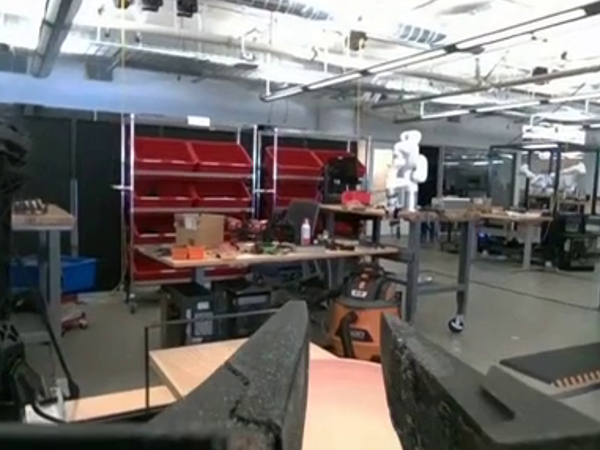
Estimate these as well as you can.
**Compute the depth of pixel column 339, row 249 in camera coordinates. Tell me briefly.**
3.47 metres or so.

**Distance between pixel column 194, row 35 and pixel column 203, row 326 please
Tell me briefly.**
It's about 2.77 metres.

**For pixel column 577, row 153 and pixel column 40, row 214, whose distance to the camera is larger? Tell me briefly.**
Pixel column 577, row 153 lies farther out.

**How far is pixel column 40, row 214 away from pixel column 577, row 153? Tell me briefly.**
5.08 metres

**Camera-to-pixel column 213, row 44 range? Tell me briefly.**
It's about 4.60 metres away.

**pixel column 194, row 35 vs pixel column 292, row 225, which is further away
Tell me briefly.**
That's pixel column 194, row 35.

